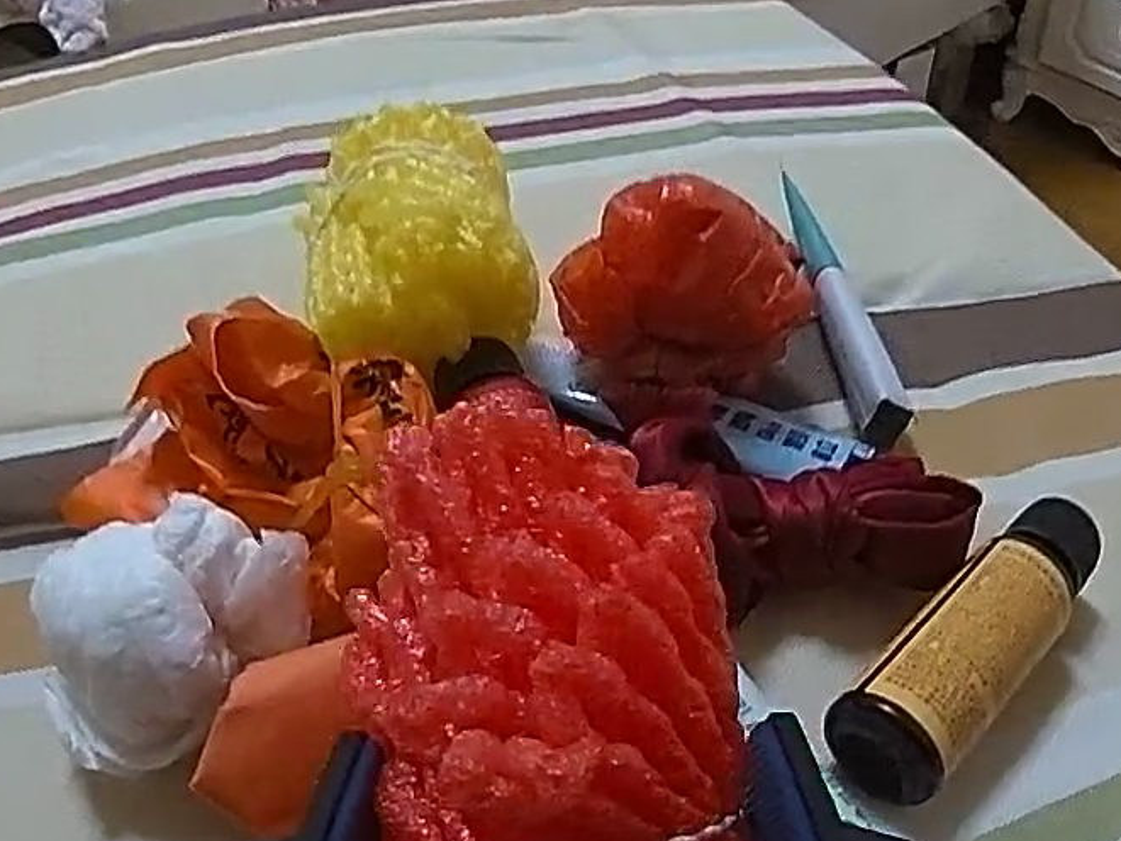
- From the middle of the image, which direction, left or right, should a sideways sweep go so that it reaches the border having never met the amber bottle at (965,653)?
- Left
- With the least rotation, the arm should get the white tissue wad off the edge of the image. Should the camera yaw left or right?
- Right
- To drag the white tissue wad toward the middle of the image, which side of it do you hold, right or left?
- Right
